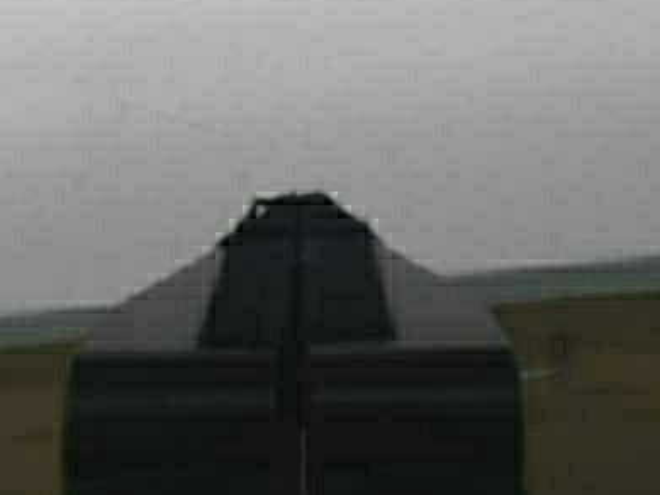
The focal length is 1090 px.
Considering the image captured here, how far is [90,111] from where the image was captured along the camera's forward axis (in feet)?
2.349

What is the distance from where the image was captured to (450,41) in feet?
2.279

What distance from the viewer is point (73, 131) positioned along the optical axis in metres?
0.705

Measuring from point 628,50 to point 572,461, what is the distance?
0.258 meters

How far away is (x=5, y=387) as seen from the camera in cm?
67.0

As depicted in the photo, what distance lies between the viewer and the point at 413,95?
0.668 metres

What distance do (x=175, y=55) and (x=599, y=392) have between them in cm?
35.3

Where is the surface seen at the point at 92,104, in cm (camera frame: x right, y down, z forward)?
(-15.7, -9.5, 72.0)

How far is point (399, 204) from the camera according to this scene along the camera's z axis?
2.014ft

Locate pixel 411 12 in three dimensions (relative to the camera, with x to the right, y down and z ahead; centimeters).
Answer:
(5.4, -15.7, 72.0)

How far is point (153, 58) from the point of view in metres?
0.740

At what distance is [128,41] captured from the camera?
75.7 cm

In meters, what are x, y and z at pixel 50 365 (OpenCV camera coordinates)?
(-0.163, 0.069, 0.645)

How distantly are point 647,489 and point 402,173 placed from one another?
269 millimetres

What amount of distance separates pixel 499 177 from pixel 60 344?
0.872ft

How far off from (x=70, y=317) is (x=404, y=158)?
20.9 centimetres

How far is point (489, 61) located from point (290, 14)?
0.149 meters

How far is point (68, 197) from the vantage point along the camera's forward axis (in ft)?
2.189
